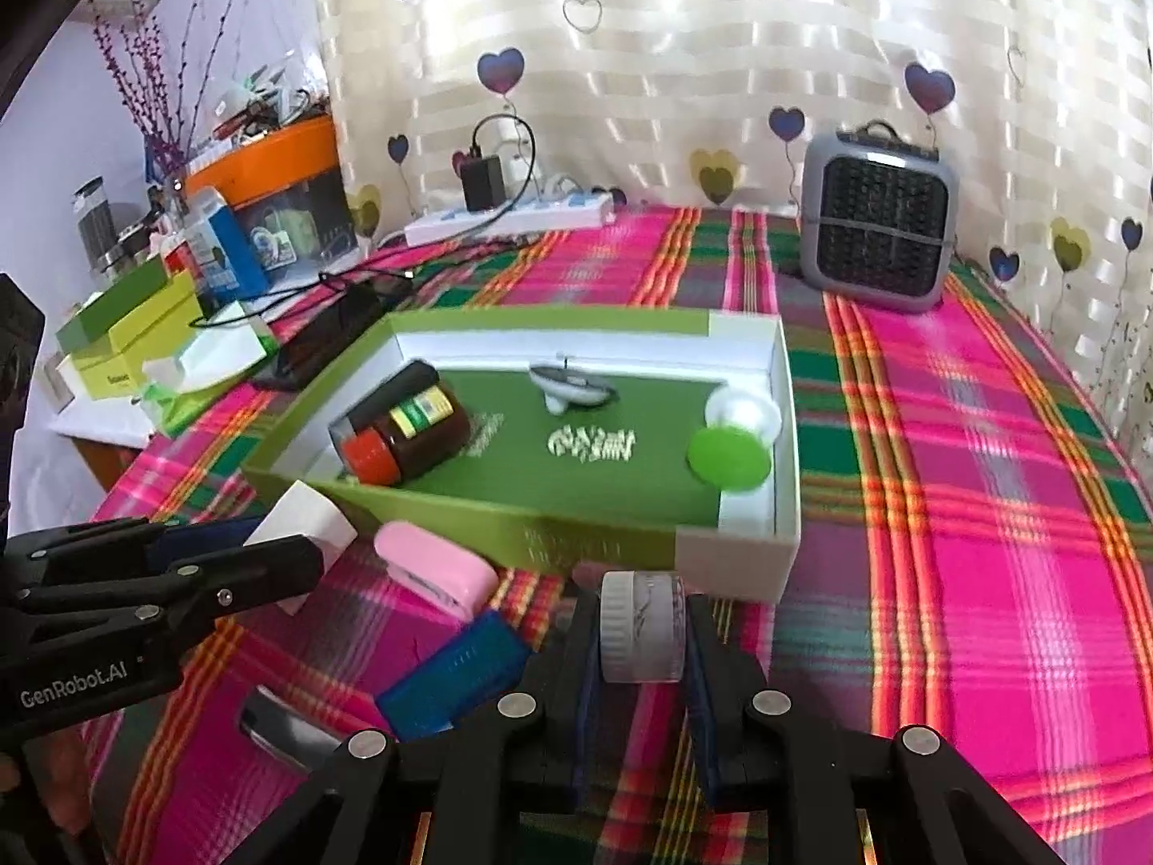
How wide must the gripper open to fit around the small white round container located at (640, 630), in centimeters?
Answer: Close to 1.9 cm.
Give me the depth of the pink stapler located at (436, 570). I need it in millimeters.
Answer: Its depth is about 154 mm.
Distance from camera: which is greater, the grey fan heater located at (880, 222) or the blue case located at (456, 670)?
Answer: The grey fan heater is more distant.
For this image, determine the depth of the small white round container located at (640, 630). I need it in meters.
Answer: The depth is 0.102 m.
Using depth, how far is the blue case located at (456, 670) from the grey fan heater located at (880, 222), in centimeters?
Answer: Roughly 35.9 cm.
